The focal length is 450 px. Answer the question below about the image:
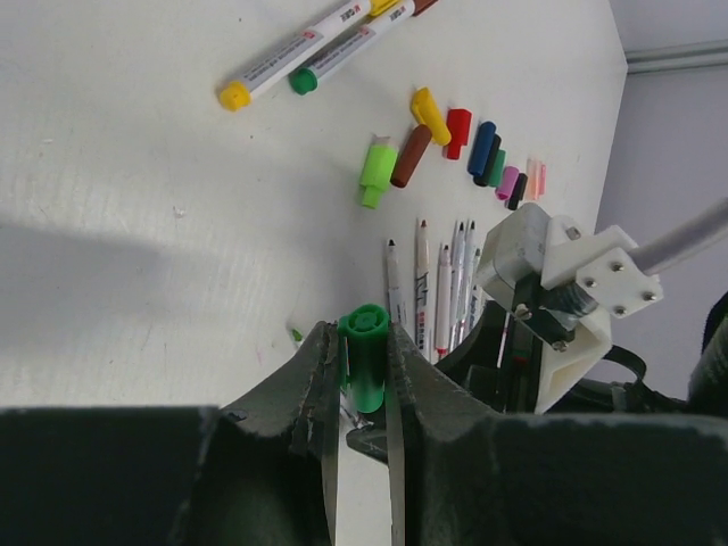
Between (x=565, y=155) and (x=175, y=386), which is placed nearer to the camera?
(x=175, y=386)

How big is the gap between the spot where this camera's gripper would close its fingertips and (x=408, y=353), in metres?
0.040

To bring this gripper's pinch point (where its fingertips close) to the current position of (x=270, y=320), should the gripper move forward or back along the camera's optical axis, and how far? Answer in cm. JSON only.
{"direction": "forward", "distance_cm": 6.9}

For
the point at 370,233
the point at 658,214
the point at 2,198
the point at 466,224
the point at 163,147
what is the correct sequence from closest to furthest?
1. the point at 2,198
2. the point at 163,147
3. the point at 370,233
4. the point at 466,224
5. the point at 658,214

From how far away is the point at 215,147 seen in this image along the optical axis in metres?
0.181

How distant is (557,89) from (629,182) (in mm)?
335

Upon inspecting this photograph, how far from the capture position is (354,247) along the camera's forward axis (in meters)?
0.258

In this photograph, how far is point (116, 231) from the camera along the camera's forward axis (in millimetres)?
157

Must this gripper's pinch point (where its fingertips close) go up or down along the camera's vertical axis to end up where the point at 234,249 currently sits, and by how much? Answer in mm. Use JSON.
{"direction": "up", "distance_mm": 30}

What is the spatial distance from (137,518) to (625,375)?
76.7 cm

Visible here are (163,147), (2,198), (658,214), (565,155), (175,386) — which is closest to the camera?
(2,198)

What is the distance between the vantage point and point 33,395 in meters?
0.146

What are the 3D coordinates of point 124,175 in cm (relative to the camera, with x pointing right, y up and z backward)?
(-8.5, 3.6, -15.6)

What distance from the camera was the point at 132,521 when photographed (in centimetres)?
2.9

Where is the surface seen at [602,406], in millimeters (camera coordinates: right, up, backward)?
(110, -60, -204)

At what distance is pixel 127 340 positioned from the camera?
167 mm

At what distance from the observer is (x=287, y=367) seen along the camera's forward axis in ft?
0.331

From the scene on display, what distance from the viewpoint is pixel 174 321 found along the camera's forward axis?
0.180 metres

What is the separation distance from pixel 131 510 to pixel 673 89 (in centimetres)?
89.0

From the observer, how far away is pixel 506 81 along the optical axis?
374mm

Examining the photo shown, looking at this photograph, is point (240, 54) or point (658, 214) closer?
point (240, 54)

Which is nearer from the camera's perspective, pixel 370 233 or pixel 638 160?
pixel 370 233

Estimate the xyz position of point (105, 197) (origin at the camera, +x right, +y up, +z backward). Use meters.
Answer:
(-0.089, 0.028, -0.152)

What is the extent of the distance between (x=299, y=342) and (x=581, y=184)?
0.518 metres

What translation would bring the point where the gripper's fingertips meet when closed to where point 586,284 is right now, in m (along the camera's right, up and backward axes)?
(0.076, 0.015, -0.002)

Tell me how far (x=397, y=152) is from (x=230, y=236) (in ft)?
0.421

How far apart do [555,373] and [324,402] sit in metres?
0.135
